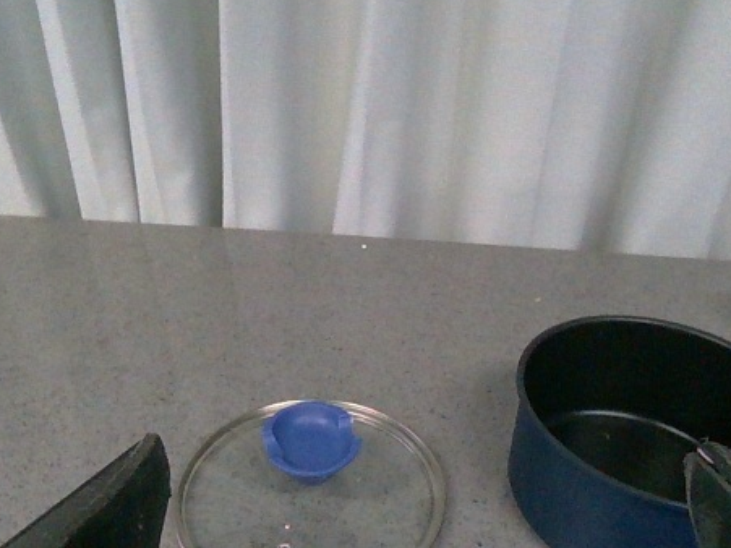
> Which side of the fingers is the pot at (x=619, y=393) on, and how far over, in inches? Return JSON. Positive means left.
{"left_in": -7.0}
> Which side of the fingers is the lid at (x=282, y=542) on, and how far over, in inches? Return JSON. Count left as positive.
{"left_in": 2.2}
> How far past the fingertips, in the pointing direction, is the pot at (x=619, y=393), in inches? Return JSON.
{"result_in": 11.8}
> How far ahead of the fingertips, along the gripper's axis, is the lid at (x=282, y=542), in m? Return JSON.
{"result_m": 0.187}
